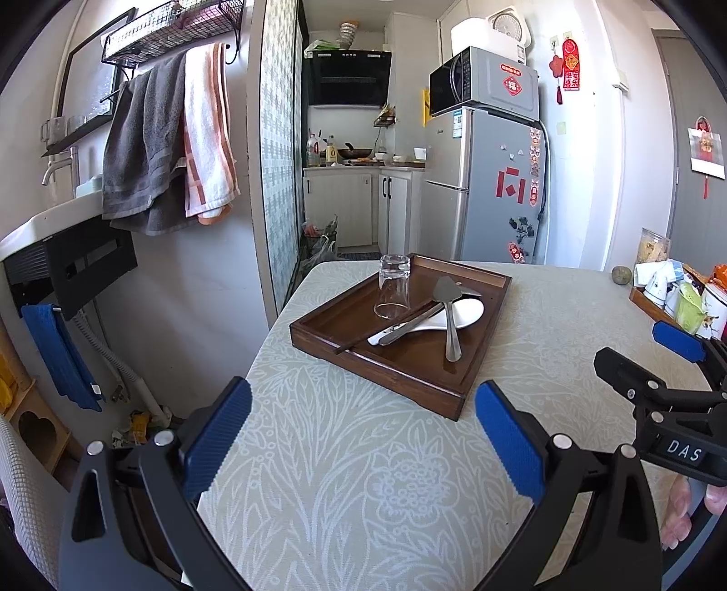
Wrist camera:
Of the spot at pixel (x=242, y=296) and the spot at pixel (x=457, y=293), which is a longer way from the camera? Reply in plain English.
Of the spot at pixel (x=242, y=296) and the spot at pixel (x=457, y=293), the one with the larger depth is the spot at pixel (x=242, y=296).
What's the range from the camera to the spot at pixel (x=397, y=86)? [inches] Round it. Reply in plain English.
From where the picture was taken, the spot at pixel (x=397, y=86) is about 67 inches away.
What's the depth to the spot at pixel (x=291, y=235)? [inches] Round it. Reply in plain English.
The distance between the lens and the spot at pixel (x=291, y=235) is 60 inches.
The spot at pixel (x=575, y=418) or the spot at pixel (x=479, y=125), farther from camera? Reply in plain English.
As for the spot at pixel (x=575, y=418) and the spot at pixel (x=479, y=125), the farther away is the spot at pixel (x=479, y=125).
Please give distance of the spot at pixel (x=575, y=418) from the spot at pixel (x=397, y=86). [inches] Round it. Reply in plain English.
As the crow flies, the spot at pixel (x=575, y=418) to the spot at pixel (x=397, y=86) is 91 inches.
Depth reading at the spot at pixel (x=312, y=117)? [inches] Round it. Reply in plain English.
The estimated depth of the spot at pixel (x=312, y=117) from the camera is 82 inches.
Judging from the image, how far is the spot at pixel (x=312, y=117) from the spot at pixel (x=291, y=235)? [inches] Round it. Reply in plain English.
Between the spot at pixel (x=312, y=117) and the spot at pixel (x=291, y=235), the distance is 54 inches.
